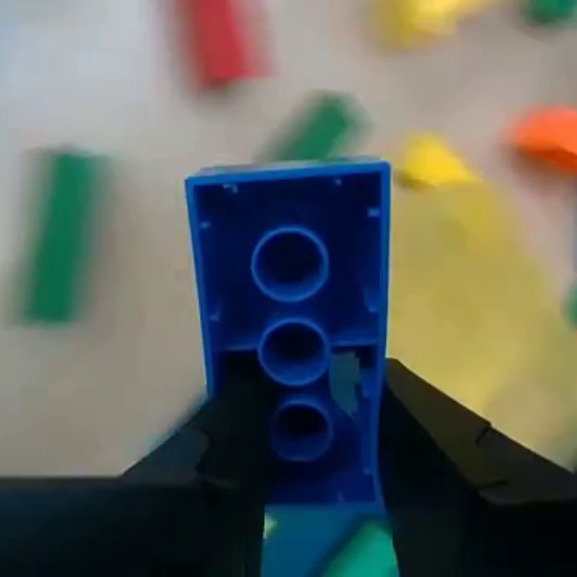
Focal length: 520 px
Q1. Pulling a string tight with the green bar block near (71, 178) as the anchor and the blue block near (289, 223) as the far end, which way does it stretch in the image, left or right?
A) left
B) right
A1. B) right

Q2. When pixel columns are numbered from the left, which object has the smaller column index, the green bar block near (71, 178) or the blue block near (289, 223)?
A) the blue block
B) the green bar block
A2. B) the green bar block

